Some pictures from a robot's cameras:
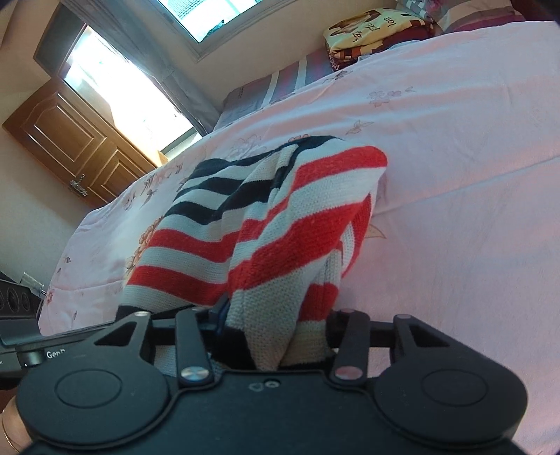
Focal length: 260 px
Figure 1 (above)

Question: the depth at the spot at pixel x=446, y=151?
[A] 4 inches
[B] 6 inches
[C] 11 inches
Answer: [B] 6 inches

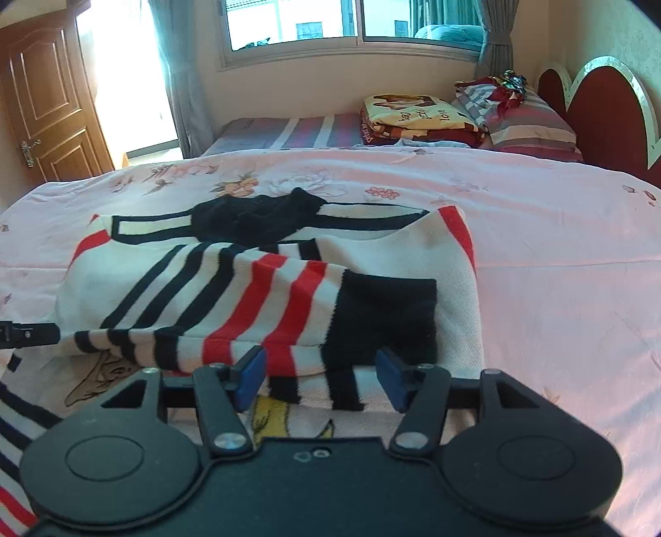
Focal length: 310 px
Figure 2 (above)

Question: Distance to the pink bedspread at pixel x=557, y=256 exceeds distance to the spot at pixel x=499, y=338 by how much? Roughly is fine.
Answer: 2 inches.

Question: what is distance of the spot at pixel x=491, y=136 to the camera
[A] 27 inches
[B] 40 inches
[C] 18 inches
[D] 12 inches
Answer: [B] 40 inches

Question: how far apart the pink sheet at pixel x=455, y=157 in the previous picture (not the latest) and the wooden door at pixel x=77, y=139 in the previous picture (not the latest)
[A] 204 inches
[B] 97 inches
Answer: [B] 97 inches

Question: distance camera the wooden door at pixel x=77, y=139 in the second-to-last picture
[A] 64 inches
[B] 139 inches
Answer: [A] 64 inches

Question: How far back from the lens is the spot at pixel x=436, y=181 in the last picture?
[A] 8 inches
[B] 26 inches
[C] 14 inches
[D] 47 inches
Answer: [C] 14 inches

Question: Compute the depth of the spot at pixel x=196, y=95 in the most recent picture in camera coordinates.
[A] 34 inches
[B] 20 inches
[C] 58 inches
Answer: [C] 58 inches

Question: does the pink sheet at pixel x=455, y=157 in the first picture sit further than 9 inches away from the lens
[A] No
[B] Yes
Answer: [A] No

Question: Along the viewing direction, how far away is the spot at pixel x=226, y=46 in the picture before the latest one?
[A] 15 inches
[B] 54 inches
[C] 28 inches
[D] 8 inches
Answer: [B] 54 inches

